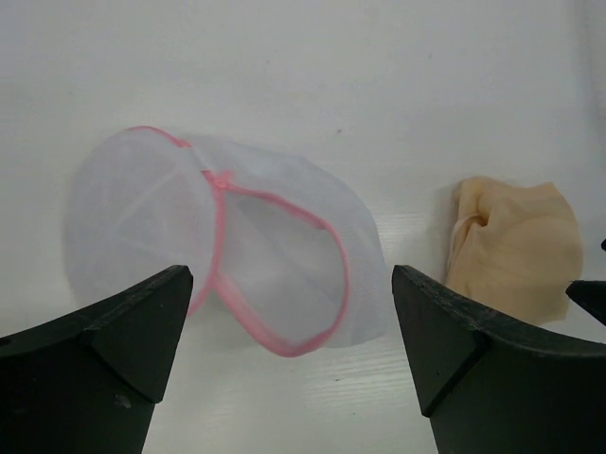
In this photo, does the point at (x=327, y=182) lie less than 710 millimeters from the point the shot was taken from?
Yep

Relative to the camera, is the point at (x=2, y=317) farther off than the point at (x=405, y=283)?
Yep

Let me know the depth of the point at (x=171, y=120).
The distance from the camera to the point at (x=171, y=120) is 339 millimeters.

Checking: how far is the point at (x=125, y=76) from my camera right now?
Along the camera's viewing axis, the point at (x=125, y=76) is 335 millimeters out.

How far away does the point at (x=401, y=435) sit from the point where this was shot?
The picture puts the point at (x=401, y=435) at a depth of 352 millimeters.

